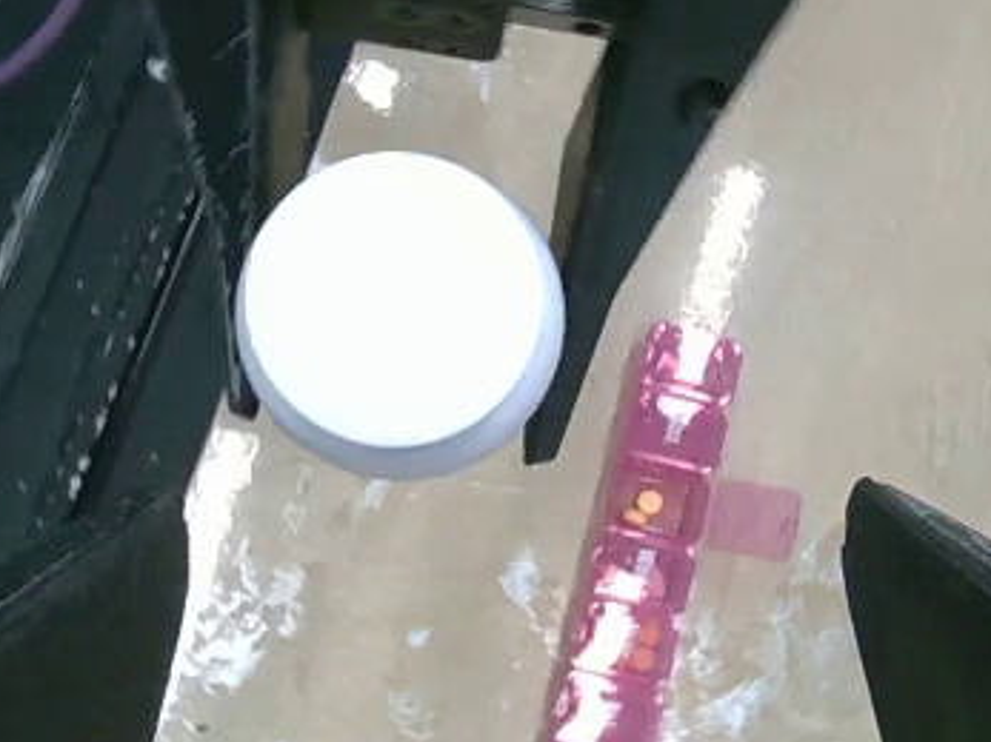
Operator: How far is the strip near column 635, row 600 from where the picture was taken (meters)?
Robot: 0.443 meters
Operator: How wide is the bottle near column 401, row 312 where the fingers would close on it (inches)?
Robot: 1.7 inches
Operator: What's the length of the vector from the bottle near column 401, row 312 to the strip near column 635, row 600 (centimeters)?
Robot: 31.7 centimeters
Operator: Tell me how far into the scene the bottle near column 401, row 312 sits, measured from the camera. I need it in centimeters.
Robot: 14.7 centimeters
